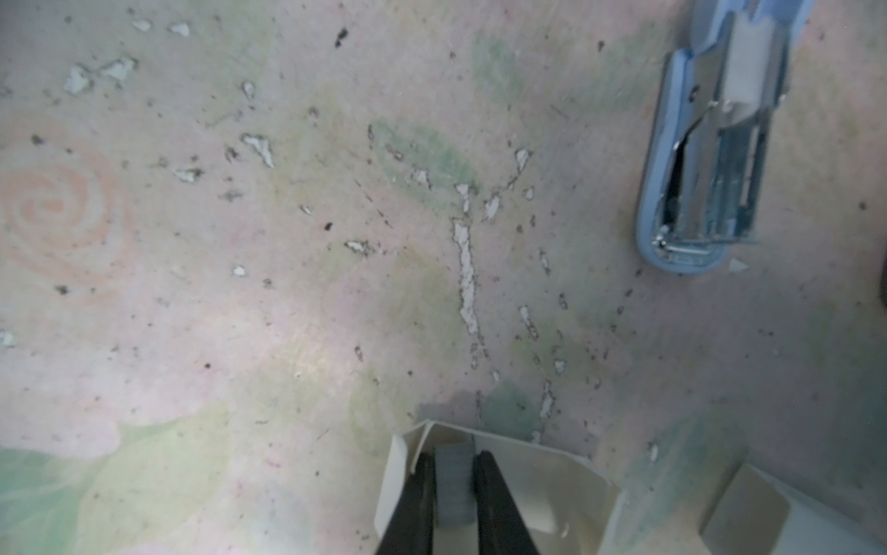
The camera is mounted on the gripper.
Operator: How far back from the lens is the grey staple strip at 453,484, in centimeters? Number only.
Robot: 8.8
